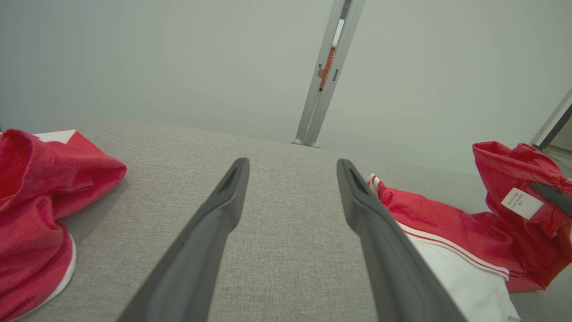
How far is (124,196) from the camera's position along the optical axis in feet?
0.80

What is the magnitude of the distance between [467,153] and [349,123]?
561 mm

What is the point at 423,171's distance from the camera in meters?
0.51

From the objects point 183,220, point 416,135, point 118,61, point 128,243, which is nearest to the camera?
point 128,243

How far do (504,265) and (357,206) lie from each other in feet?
1.06

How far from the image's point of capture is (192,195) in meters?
0.27

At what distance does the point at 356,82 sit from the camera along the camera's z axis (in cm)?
70.8

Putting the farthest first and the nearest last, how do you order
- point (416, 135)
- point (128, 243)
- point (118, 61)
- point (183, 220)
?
point (416, 135)
point (118, 61)
point (183, 220)
point (128, 243)

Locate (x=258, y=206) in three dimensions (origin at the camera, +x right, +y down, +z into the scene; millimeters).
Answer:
(-34, 67, 275)

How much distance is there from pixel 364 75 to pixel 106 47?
77.1cm

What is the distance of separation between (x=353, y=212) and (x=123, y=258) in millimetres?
213

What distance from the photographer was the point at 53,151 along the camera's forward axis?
0.16 m

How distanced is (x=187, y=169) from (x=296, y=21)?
52.6 cm

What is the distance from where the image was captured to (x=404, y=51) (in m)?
0.67

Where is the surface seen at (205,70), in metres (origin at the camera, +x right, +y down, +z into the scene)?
(-0.241, -0.251, 0.655)

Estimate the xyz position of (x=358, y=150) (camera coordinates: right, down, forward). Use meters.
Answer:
(0.282, -0.012, 0.840)

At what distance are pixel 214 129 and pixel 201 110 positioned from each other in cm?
7.4

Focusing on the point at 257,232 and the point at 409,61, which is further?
the point at 409,61

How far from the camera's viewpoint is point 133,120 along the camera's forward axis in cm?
70.7

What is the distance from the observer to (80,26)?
562 millimetres

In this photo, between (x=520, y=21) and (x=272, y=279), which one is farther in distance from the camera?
(x=520, y=21)

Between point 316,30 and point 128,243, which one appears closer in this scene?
point 128,243

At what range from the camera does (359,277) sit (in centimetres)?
22.3
